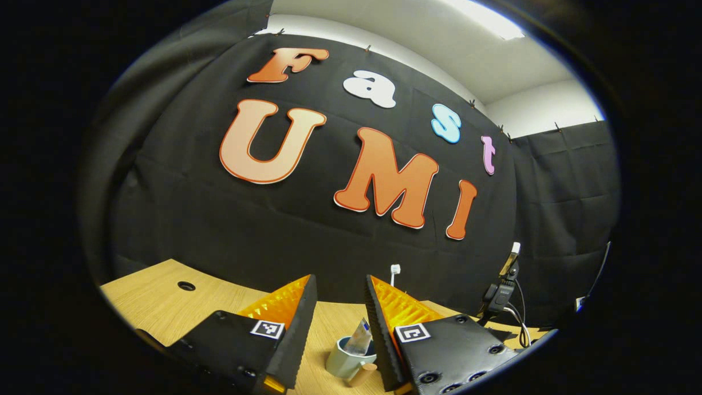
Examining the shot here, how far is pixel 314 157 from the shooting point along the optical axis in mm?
557

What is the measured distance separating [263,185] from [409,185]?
0.50 metres

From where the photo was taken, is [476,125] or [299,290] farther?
[476,125]

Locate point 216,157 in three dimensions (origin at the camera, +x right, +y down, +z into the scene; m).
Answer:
(-0.429, -0.147, 0.456)

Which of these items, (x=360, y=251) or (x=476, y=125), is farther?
(x=476, y=125)

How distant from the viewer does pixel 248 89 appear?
488 mm

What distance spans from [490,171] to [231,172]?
4.222ft

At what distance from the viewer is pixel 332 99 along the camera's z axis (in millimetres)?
589

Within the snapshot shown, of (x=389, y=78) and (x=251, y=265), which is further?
(x=389, y=78)

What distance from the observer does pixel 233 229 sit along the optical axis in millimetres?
473

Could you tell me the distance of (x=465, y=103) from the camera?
0.85 meters

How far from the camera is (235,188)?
0.48m

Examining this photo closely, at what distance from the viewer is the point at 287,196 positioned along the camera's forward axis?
530 millimetres

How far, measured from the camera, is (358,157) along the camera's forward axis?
603 mm

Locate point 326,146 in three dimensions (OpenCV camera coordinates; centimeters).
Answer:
(-8.0, -18.7, 57.1)

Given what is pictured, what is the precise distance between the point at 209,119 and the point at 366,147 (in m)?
0.59

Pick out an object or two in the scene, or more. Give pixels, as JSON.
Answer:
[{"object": "pale green cup", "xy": [342, 361]}, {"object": "toothpaste tube", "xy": [360, 338]}]

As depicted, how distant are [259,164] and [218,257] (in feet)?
1.23
